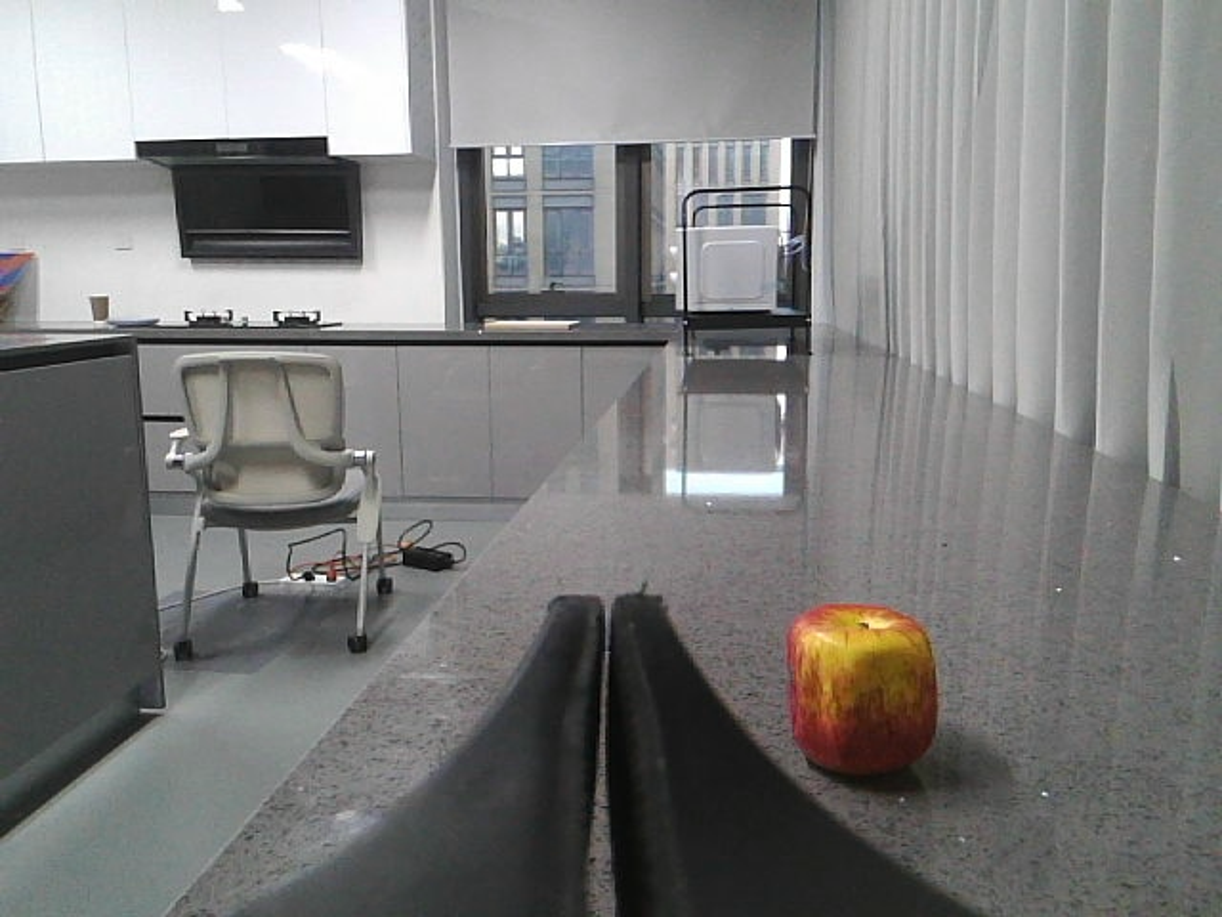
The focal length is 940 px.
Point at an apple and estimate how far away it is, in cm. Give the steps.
Pixel: (863, 690)
Edges: (863, 604), (863, 776)
Size in the image = 776 - 604 = 172 px
Real size ≈ 7.6 cm
Depth = focal length × real size / size in the image = 940 × 7.6 / 172 = 41.5 cm
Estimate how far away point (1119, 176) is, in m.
1.09
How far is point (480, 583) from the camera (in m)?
0.70
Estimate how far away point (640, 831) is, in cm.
7.9
